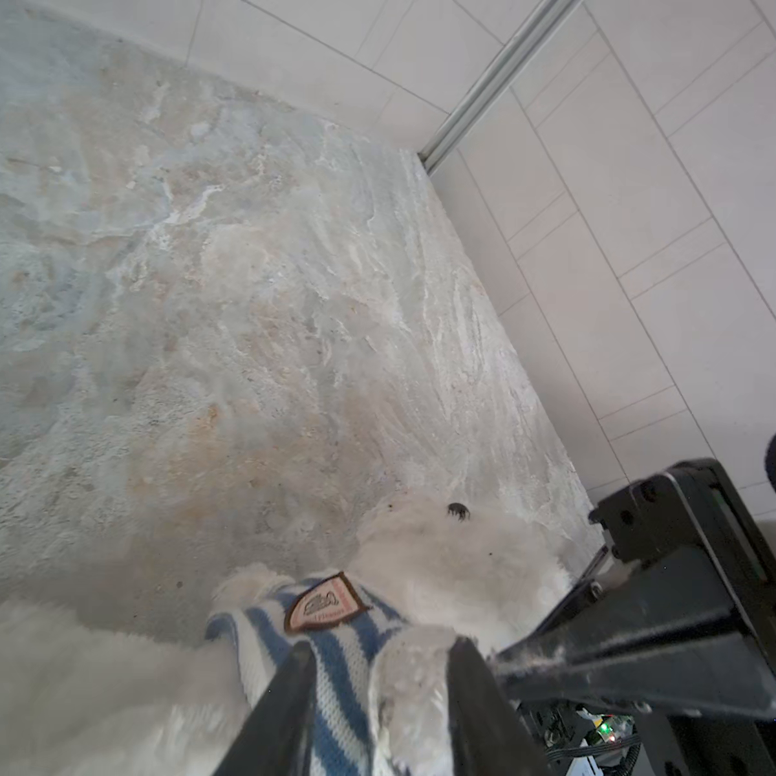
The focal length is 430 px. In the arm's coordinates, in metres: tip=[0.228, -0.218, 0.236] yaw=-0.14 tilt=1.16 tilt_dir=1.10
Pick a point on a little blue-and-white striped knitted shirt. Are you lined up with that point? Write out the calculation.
Little blue-and-white striped knitted shirt: at (348, 642)
Spot straight below the gripper: (129, 701)
Offset right in the image: about 0.036 m
Offset up in the image: about 0.014 m
Image right, in the arm's axes = (cos(yaw), sin(yaw)) = (cos(-0.14), sin(-0.14)) = (0.990, -0.140)
Image up, in the arm's axes = (-sin(yaw), cos(yaw)) = (0.140, 0.990)
Move = offset right * image right + offset up * image up = 0.036 * (0.990, -0.140) + 0.014 * (0.140, 0.990) = (0.038, 0.009) m
New position = tip + move = (0.228, -0.218) + (0.038, 0.009) = (0.266, -0.209) m
Distance to move = sqrt(0.038^2 + 0.009^2) = 0.039 m
Lined up (within 0.02 m)? 0.039 >= 0.02, so no
